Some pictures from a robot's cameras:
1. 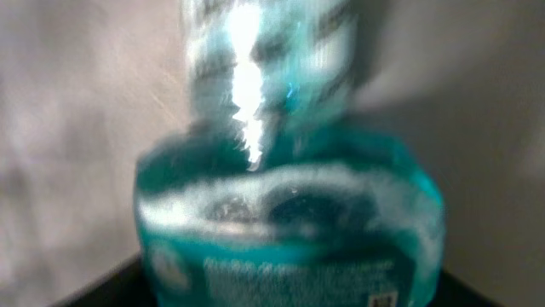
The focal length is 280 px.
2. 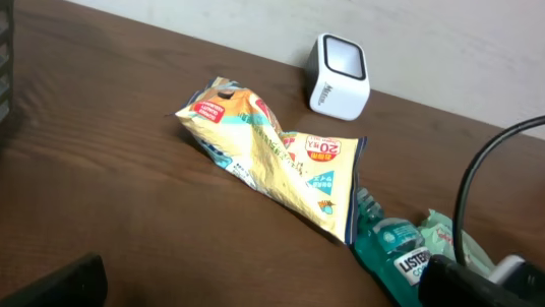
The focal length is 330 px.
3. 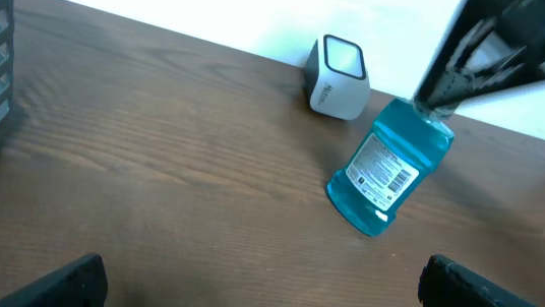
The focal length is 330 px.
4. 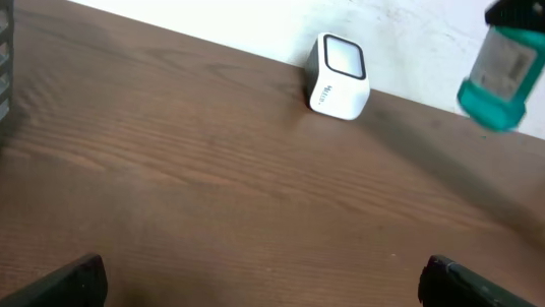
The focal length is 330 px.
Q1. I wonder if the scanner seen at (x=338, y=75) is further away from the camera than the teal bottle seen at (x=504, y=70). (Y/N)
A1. Y

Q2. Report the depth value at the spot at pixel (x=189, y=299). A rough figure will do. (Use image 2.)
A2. Around 235 mm

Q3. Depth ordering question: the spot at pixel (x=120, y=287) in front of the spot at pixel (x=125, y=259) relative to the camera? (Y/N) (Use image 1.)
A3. Y

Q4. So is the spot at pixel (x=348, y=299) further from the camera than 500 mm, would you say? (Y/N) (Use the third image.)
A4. N

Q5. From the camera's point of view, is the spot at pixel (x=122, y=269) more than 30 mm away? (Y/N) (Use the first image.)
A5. Y

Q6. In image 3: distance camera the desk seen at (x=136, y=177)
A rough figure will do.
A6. Around 301 mm

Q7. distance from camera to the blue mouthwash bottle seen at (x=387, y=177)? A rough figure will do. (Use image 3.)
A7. Around 316 mm

